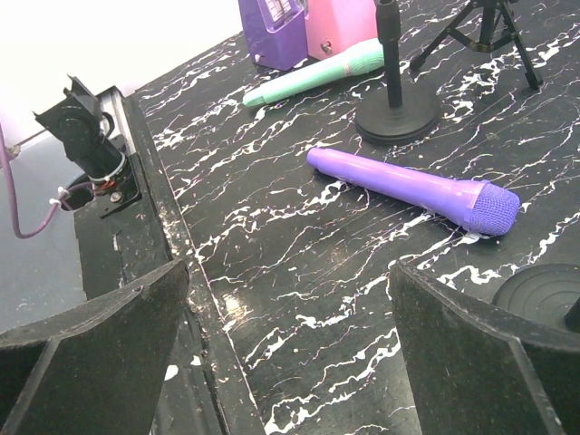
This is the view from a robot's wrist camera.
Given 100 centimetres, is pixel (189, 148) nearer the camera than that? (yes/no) Yes.
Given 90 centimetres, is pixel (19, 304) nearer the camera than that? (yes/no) Yes.
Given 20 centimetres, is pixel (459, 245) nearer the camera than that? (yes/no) No.
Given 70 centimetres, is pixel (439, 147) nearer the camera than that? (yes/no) Yes.
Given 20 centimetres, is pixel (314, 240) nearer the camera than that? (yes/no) No.
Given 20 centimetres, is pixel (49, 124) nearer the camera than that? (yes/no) No.
